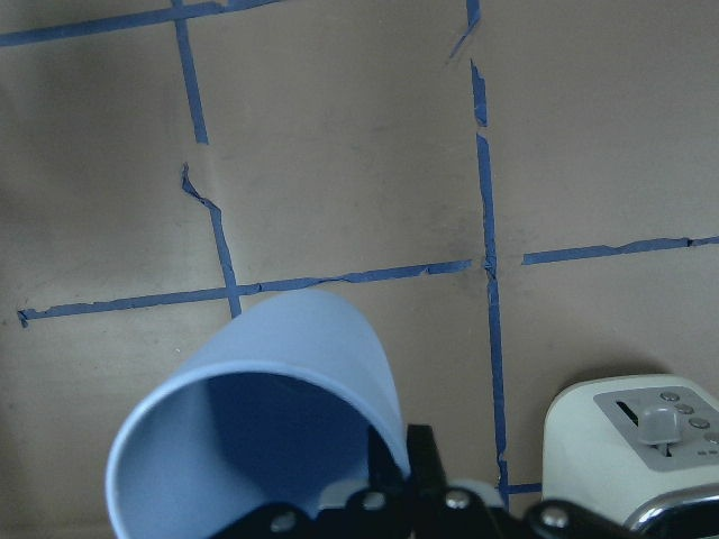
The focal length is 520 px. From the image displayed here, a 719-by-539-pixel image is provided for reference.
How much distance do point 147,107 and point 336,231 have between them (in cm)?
19.0

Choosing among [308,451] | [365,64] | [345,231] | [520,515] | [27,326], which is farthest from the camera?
[520,515]

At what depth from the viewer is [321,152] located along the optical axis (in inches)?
17.39

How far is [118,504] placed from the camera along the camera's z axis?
132 millimetres

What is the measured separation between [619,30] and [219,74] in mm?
324

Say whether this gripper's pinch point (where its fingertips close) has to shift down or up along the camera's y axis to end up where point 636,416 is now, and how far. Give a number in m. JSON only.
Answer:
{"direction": "down", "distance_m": 0.060}

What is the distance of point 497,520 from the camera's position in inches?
4.32

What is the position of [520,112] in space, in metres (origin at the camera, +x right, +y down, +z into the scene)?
(0.128, -0.127, 0.429)

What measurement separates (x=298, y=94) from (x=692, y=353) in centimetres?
42.5

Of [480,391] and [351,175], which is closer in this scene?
[351,175]

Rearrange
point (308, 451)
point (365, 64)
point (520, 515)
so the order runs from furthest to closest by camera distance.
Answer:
point (520, 515)
point (365, 64)
point (308, 451)

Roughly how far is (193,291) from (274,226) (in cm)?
9.9

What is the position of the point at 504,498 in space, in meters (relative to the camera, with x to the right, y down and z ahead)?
(0.140, 0.234, 0.523)

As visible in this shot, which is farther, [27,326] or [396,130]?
[27,326]

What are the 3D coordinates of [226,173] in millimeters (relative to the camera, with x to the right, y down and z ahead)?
(-121, -80, 448)

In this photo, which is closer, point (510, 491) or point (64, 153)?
point (64, 153)

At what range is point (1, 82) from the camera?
43.4 centimetres

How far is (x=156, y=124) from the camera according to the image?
439 millimetres

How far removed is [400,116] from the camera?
432 mm

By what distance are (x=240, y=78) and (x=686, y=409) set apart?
449 millimetres

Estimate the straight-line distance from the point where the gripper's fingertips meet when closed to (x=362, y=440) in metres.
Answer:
0.037

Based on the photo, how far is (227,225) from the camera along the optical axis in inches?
18.10

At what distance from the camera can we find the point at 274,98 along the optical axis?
16.99 inches

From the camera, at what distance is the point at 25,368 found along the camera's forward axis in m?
0.502

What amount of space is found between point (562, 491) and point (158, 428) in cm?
39.1

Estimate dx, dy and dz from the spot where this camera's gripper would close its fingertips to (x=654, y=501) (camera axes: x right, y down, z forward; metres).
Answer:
(0.171, 0.089, 0.166)

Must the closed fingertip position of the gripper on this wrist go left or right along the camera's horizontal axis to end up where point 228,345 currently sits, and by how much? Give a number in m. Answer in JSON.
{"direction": "left", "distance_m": 0.048}
